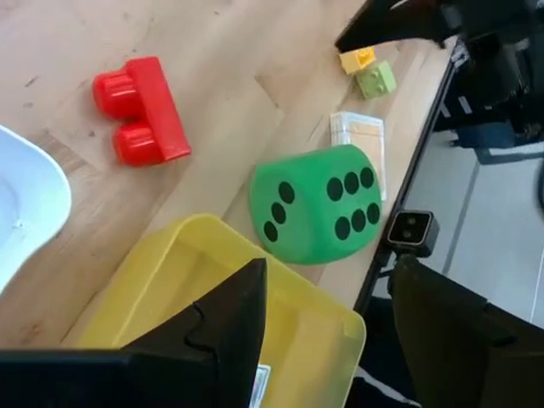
### Determine whether the spot at pixel (248, 282) is positioned farther from the camera than the spot at pixel (150, 60).
1) No
2) Yes
1

### Report the point-to-point distance between the spot at pixel (337, 243) and the spot at pixel (248, 282).
1) 6.2 cm
2) 30.6 cm
3) 10.6 cm
4) 18.0 cm
4

### Does the spot at pixel (193, 18) lie beyond 60 cm of the camera?
1) Yes
2) No
2

### Let me know the depth of the spot at pixel (99, 294).
1) 37.0 cm
2) 23.6 cm
2

### What distance is the spot at pixel (337, 243) from the camera at?
1) 51.3 cm
2) 25.8 cm
3) 13.0 cm
2

### Find out if the spot at pixel (268, 92) is farther than 50 cm from the camera
1) No
2) Yes
1

### How far off is the spot at pixel (345, 281) from whoever took this picture?
1) 67.9 cm
2) 38.0 cm
2

